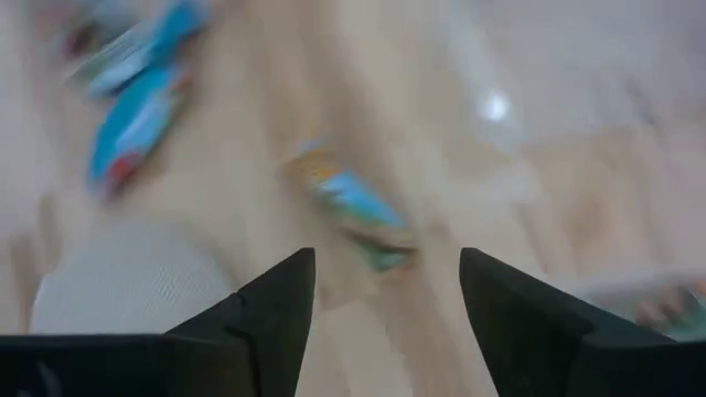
By my estimate, the spot at 571,180 is 24.6 centimetres from the camera.
The camera sees the tan bar at 351,213 at a depth of 24.8 centimetres.
Measured in 3D, the distance from the spot at 213,105 to the tan bar at 351,213 is 15.3 centimetres.
Seen from the camera, of the spot at 213,105 and the spot at 514,250 the further one is the spot at 213,105.
The range from the camera to the spot at 134,180 is 30.4 centimetres.
The camera depth at the spot at 331,118 is 27.8 centimetres.
Looking through the camera, the spot at 440,249 is about 25.7 centimetres away.
